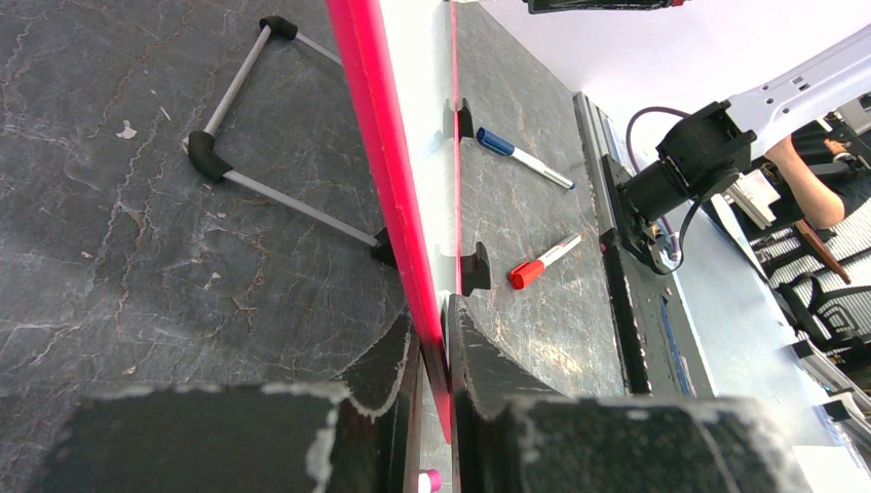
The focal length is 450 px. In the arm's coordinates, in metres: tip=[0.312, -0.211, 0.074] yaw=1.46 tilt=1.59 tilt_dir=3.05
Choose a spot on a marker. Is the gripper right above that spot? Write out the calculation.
Marker: pixel (491, 141)
Going straight down, the gripper lands at: (343, 379)
Offset right in the picture ≈ 0.107 m
Offset up in the picture ≈ 0.259 m
Picture right, in the arm's axes = (cos(yaw), sin(yaw)) = (cos(1.46), sin(1.46)) = (0.111, 0.994)
Picture up, in the arm's axes = (-sin(yaw), cos(yaw)) = (-0.994, 0.111)
Move = offset right * picture right + offset up * picture up = 0.107 * (0.111, 0.994) + 0.259 * (-0.994, 0.111) = (-0.246, 0.135) m
Target = tip + move = (0.312, -0.211) + (-0.246, 0.135) = (0.066, -0.076) m
Distance to move = sqrt((-0.246)^2 + 0.135^2) = 0.281 m
Lined up (within 0.02 m)? 0.281 >= 0.02, so no
